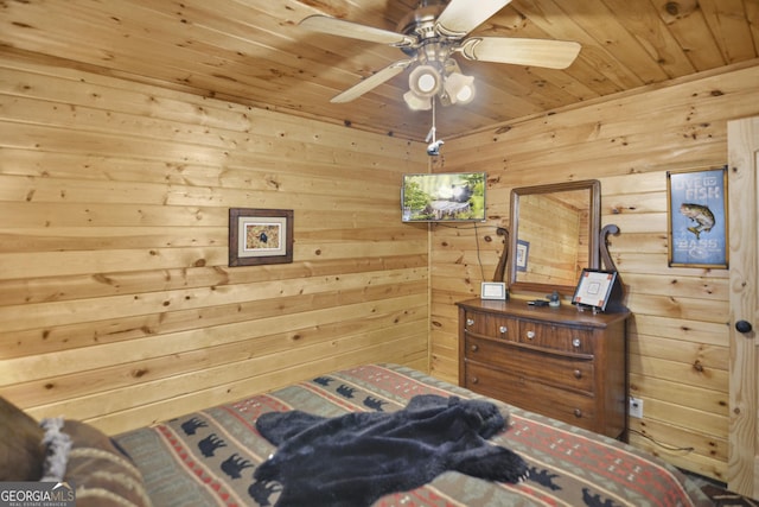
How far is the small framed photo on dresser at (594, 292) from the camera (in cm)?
252.1
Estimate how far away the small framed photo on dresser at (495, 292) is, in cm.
303.9
